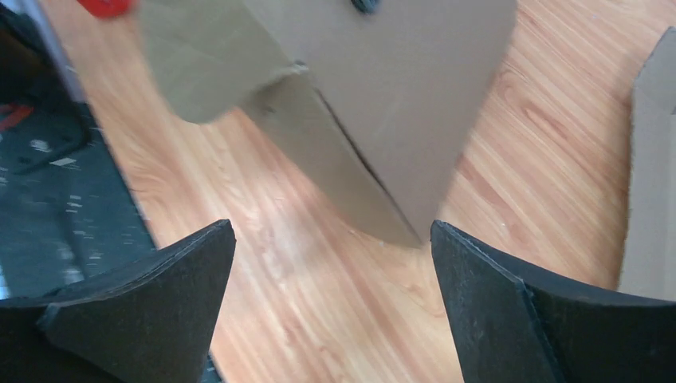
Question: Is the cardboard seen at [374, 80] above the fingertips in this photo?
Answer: Yes.

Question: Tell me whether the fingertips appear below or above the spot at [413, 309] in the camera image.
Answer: Above.

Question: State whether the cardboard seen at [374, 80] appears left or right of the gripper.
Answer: Right.

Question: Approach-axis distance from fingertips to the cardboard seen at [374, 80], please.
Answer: 62 mm.

